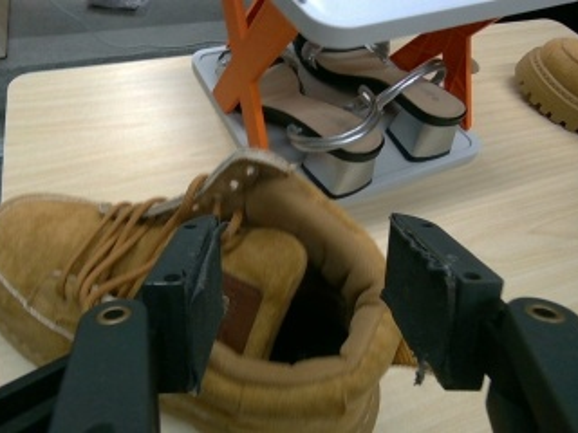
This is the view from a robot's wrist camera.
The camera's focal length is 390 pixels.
When you look at this picture and think about how far things are from the camera, which would you say is nearer, pixel column 60, row 67 or pixel column 109, row 316? Answer: pixel column 109, row 316
When you look at this picture and think about how far things are from the camera, which would you say is nearer, pixel column 58, row 121 or pixel column 186, row 260? Answer: pixel column 186, row 260
When you look at this picture and think about how far things are from the camera, which would you say is nearer, pixel column 183, row 287 or pixel column 517, row 275? Answer: pixel column 183, row 287
